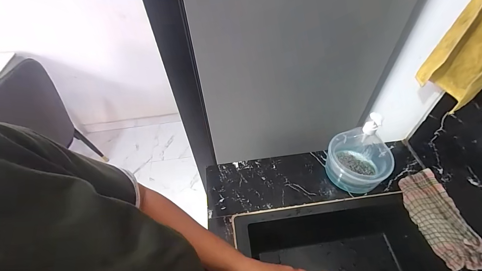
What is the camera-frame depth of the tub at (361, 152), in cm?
64.4
